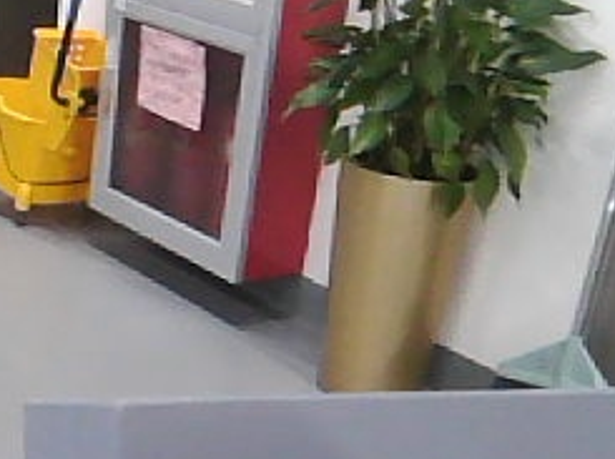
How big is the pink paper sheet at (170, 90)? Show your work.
True size ≈ 20.9 cm
Edges: (169, 120), (174, 37)
Size in the image = sqrt((174 - 169)^2 + (120 - 37)^2) = 83 px
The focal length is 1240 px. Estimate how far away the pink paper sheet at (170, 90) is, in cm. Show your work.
Depth = focal length * true size / size in the image = 1240 * 20.9 / 83 = 312.2 cm
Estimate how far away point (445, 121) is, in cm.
240.2
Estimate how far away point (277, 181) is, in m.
3.113
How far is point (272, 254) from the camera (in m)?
3.203
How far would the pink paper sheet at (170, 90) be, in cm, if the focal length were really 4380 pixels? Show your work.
Depth = focal length * true size / size in the image = 4380 * 20.9 / 83 = 1102.9 cm
